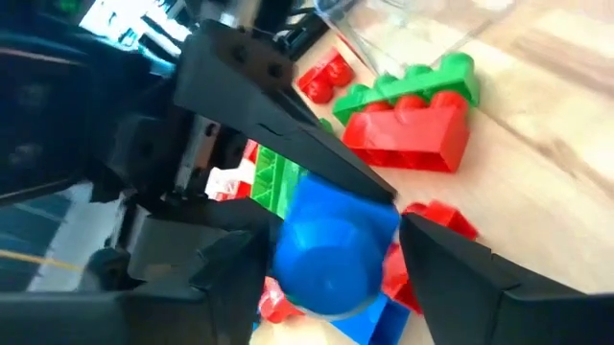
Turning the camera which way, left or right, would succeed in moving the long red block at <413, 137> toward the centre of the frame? right
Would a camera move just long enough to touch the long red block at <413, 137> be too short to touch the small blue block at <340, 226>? no
